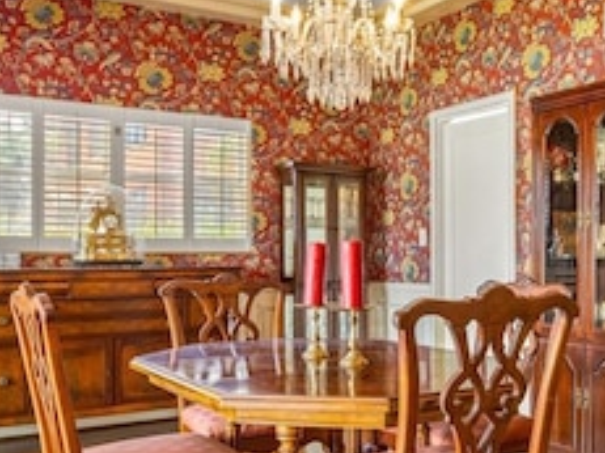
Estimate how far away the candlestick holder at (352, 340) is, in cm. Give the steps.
Edge pixels: (354, 308), (354, 371)
True size ≈ 21.5 cm
Size in the image = 371 - 308 = 63 px
Focal length ≈ 810 px
Distance from the camera = focal length × true size / size in the image = 810 × 21.5 / 63 = 276.4 cm
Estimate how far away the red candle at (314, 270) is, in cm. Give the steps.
Edge pixels: (317, 241), (313, 307)
True size ≈ 21.5 cm
Size in the image = √((317 - 313)² + (307 - 241)²) = 66 px
Distance from the camera = focal length × true size / size in the image = 810 × 21.5 / 66 = 263.9 cm
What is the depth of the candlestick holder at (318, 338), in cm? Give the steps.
Edge pixels: (317, 306), (317, 365)
True size ≈ 20.6 cm
Size in the image = 365 - 306 = 59 px
Distance from the camera = focal length × true size / size in the image = 810 × 20.6 / 59 = 282.8 cm
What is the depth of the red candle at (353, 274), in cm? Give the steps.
Edge pixels: (351, 238), (351, 311)
True size ≈ 24.1 cm
Size in the image = 311 - 238 = 73 px
Distance from the camera = focal length × true size / size in the image = 810 × 24.1 / 73 = 267.4 cm
